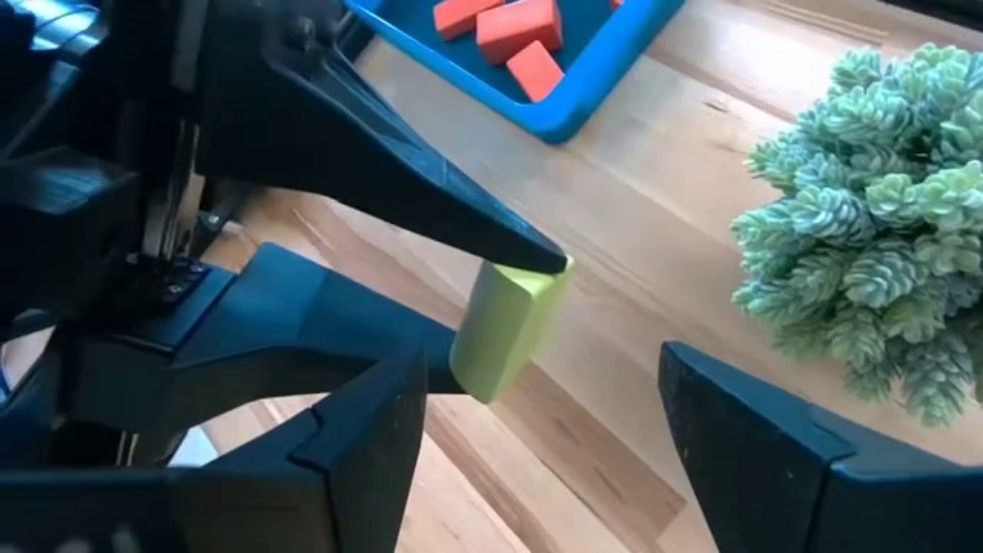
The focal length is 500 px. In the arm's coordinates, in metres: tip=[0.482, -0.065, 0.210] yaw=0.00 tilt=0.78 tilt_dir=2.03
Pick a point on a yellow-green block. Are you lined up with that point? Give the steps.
Yellow-green block: pixel (516, 294)
Where the gripper would land if lowered straight down: (664, 412)
Error right in the picture ≈ -0.004 m
Error up in the picture ≈ 0.013 m
Picture right, in the arm's axes = (cos(yaw), sin(yaw)) = (cos(0.00), sin(0.00)) = (1.000, 0.000)
Picture up, in the arm's axes = (-sin(yaw), cos(yaw)) = (0.000, 1.000)
Move = error right × picture right + error up × picture up = -0.004 × (1.000, 0.000) + 0.013 × (0.000, 1.000) = (-0.004, 0.013) m
Target = tip + move = (0.482, -0.065) + (-0.004, 0.013) = (0.478, -0.052) m
Length of the move = √((-0.004)² + 0.013²) = 0.014 m
Lined up (within 0.02 m)? 0.014 < 0.02, so yes
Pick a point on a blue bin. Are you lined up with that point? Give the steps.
Blue bin: pixel (608, 37)
Where the gripper would land if lowered straight down: (664, 412)
Error right in the picture ≈ -0.005 m
Error up in the picture ≈ 0.227 m
Picture right, in the arm's axes = (cos(yaw), sin(yaw)) = (cos(0.00), sin(0.00)) = (1.000, 0.000)
Picture up, in the arm's axes = (-sin(yaw), cos(yaw)) = (0.000, 1.000)
Move = error right × picture right + error up × picture up = -0.005 × (1.000, 0.000) + 0.227 × (0.000, 1.000) = (-0.005, 0.227) m
Target = tip + move = (0.482, -0.065) + (-0.005, 0.227) = (0.477, 0.162) m
Length of the move = √((-0.005)² + 0.227²) = 0.227 m
Lined up (within 0.02 m)? 0.227 ≥ 0.02, so no
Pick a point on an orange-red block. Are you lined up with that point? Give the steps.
Orange-red block: pixel (533, 68)
Where the gripper would land if lowered straight down: (664, 412)
Error right in the picture ≈ -0.063 m
Error up in the picture ≈ 0.240 m
Picture right, in the arm's axes = (cos(yaw), sin(yaw)) = (cos(0.00), sin(0.00)) = (1.000, 0.000)
Picture up, in the arm's axes = (-sin(yaw), cos(yaw)) = (0.000, 1.000)
Move = error right × picture right + error up × picture up = -0.063 × (1.000, 0.000) + 0.240 × (0.000, 1.000) = (-0.063, 0.240) m
Target = tip + move = (0.482, -0.065) + (-0.063, 0.240) = (0.419, 0.175) m
Length of the move = √((-0.063)² + 0.240²) = 0.248 m
Lined up (within 0.02 m)? 0.248 ≥ 0.02, so no
